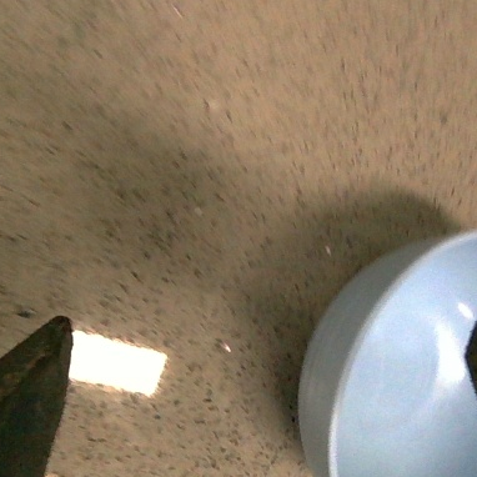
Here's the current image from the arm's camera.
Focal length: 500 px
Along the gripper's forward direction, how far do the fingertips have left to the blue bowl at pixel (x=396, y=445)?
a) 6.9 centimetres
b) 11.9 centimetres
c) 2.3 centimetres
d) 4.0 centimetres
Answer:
a
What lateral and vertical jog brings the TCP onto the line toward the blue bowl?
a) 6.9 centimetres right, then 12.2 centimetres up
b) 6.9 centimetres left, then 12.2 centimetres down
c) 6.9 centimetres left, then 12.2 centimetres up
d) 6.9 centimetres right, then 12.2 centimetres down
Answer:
d
